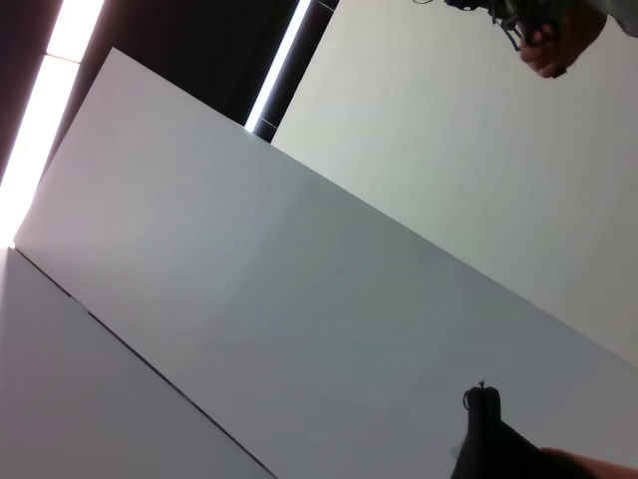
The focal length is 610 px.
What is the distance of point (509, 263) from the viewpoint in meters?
2.017

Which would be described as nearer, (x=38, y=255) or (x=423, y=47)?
(x=38, y=255)

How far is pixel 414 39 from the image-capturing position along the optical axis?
88.97 inches

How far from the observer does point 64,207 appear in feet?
3.280

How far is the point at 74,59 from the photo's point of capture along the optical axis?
2.663 m

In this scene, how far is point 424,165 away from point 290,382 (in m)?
1.511

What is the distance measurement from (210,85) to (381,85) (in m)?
1.122

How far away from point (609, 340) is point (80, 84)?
235.0 centimetres

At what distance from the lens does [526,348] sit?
2.246ft

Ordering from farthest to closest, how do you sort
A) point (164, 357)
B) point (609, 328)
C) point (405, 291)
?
point (609, 328)
point (164, 357)
point (405, 291)

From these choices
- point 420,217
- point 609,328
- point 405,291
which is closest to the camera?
point 405,291

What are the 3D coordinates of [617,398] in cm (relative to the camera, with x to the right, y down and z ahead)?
(32.0, 16.4, 64.4)

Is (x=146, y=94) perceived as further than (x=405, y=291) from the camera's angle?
Yes

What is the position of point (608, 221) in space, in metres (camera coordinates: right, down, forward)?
(0.901, -0.064, 1.865)

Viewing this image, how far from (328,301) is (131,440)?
1.064ft

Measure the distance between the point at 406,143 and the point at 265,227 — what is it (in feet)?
4.843

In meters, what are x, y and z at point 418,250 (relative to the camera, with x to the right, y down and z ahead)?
(0.130, 0.011, 0.744)

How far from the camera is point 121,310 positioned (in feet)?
3.041

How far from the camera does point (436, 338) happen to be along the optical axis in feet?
2.386

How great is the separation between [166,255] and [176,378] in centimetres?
17.9

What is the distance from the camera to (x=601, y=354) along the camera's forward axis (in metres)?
0.651

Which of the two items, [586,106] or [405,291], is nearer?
[405,291]

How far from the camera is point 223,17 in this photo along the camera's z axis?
119.23 inches
